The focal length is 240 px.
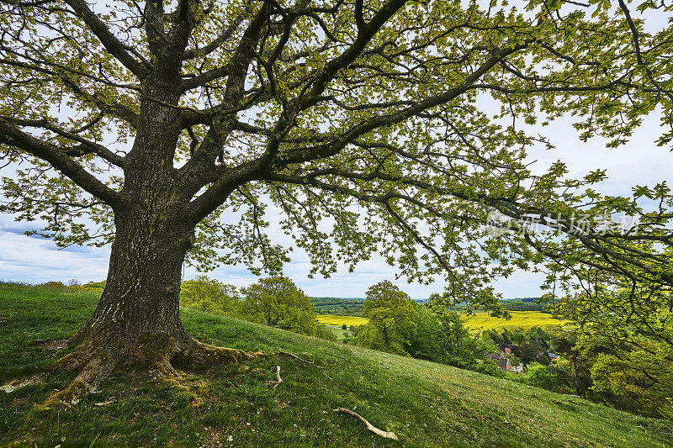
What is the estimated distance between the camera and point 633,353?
18.6m

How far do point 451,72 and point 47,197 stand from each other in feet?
49.9

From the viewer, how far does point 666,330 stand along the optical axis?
6.75 m

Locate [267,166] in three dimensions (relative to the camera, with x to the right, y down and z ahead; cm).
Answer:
(-196, -164, 672)

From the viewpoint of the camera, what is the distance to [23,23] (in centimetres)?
735

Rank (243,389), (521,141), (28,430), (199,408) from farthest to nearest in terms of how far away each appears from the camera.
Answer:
1. (521,141)
2. (243,389)
3. (199,408)
4. (28,430)

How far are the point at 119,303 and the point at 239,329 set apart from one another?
30.0 feet

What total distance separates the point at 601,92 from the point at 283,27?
10147 mm

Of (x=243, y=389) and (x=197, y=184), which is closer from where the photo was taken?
(x=243, y=389)

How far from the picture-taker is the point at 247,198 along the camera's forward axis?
11445mm

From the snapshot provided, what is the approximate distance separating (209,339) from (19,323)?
21.2ft

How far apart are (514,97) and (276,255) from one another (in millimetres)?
11063

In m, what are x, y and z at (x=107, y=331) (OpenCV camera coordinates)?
(-5.66, 2.66, 5.81)

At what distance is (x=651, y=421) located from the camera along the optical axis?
19.1m

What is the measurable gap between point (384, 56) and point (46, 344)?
1338 cm

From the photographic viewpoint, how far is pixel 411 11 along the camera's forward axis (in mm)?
7723

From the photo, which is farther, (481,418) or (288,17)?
(481,418)

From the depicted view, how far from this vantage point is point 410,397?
29.5 ft

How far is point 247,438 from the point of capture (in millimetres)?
4590

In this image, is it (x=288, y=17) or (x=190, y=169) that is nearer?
(x=288, y=17)

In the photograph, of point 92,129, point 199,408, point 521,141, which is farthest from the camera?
point 92,129

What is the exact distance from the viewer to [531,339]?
254ft

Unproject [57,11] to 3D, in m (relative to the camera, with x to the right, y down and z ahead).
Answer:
(-8.31, -6.34, 7.01)
